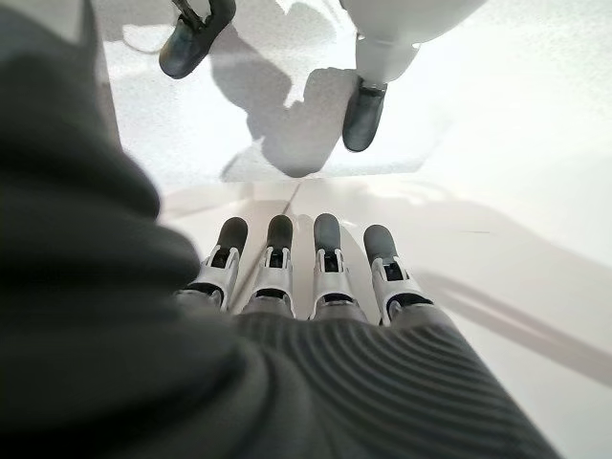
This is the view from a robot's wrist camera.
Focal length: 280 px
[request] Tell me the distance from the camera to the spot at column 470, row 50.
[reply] 488 millimeters
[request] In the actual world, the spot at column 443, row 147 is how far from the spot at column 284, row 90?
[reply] 322 millimeters
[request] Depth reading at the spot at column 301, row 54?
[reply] 497 millimeters
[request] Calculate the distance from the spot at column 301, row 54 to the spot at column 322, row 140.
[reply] 151 millimeters
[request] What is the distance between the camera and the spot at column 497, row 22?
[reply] 470 millimeters
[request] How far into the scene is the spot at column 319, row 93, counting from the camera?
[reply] 513 millimeters
